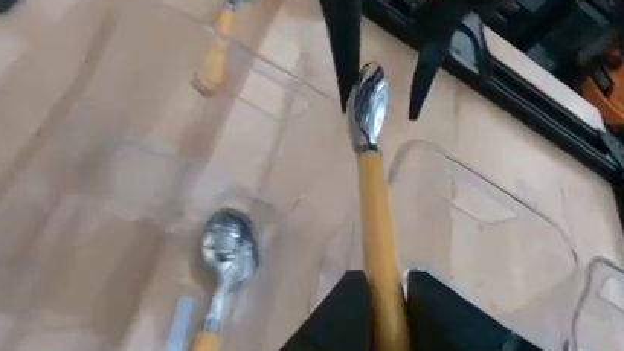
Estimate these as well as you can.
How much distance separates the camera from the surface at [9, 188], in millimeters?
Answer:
292 millimetres
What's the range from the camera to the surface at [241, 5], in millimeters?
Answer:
483 millimetres
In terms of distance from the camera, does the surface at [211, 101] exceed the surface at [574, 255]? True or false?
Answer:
false
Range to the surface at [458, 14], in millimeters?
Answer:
204 millimetres
